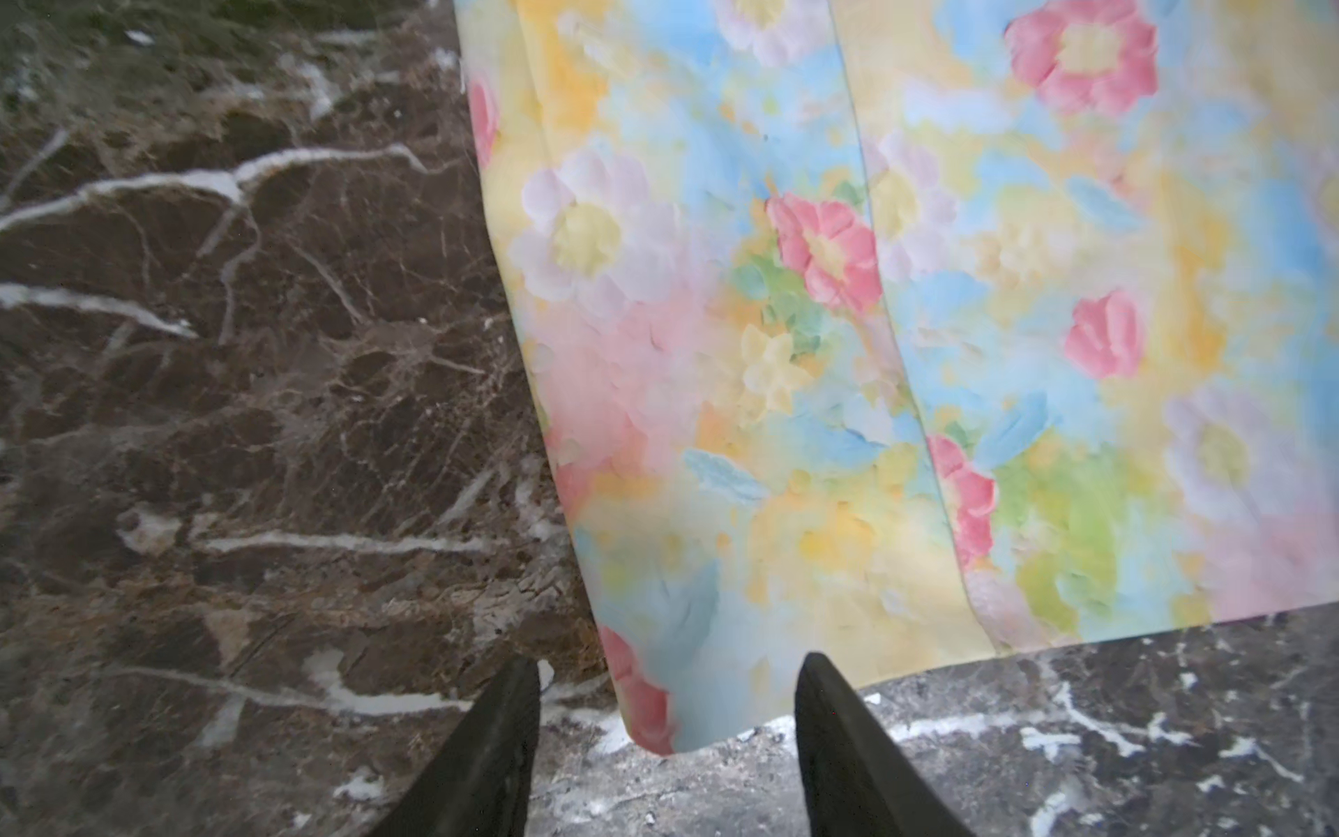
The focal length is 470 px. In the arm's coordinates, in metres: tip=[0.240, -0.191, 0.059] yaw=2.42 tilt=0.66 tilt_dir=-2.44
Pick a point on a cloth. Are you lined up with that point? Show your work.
Cloth: pixel (918, 259)
Spot straight below the gripper: (652, 644)
Gap right in the image ≈ 0.089 m
Gap up in the image ≈ 0.108 m
Image right, in the arm's axes = (cos(yaw), sin(yaw)) = (cos(2.42), sin(2.42)) = (-0.751, 0.661)
Image up, in the arm's axes = (-sin(yaw), cos(yaw)) = (-0.661, -0.751)
Move = gap right × image right + gap up × image up = 0.089 × (-0.751, 0.661) + 0.108 × (-0.661, -0.751) = (-0.138, -0.022) m
Goal = tip + move = (0.240, -0.191) + (-0.138, -0.022) = (0.102, -0.213) m
Length of the move = √((-0.138)² + (-0.022)²) = 0.140 m
Lined up (within 0.02 m)? 0.140 ≥ 0.02, so no
